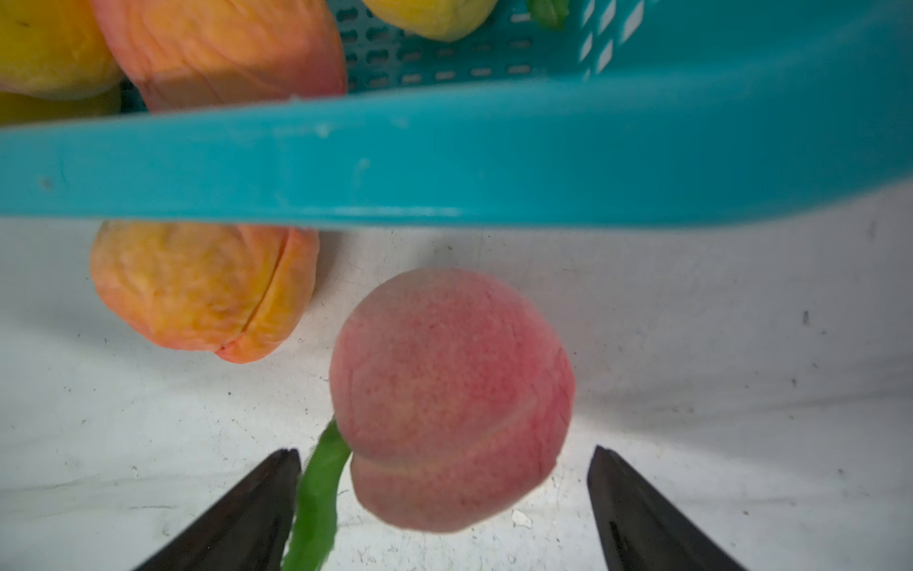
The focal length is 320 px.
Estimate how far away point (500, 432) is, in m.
0.078
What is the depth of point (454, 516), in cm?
8.0
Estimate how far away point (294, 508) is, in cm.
9.1
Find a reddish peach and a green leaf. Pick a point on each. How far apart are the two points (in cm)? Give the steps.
Reddish peach: at (451, 375), depth ≈ 7.8 cm
Green leaf: at (315, 514), depth ≈ 8.7 cm
Offset across the image ≈ 5.3 cm
Depth offset = 8.7 - 7.8 = 0.9 cm
Distance = sqrt(offset across the image^2 + depth offset^2) = sqrt(5.3^2 + 0.9^2) = 5.4 cm
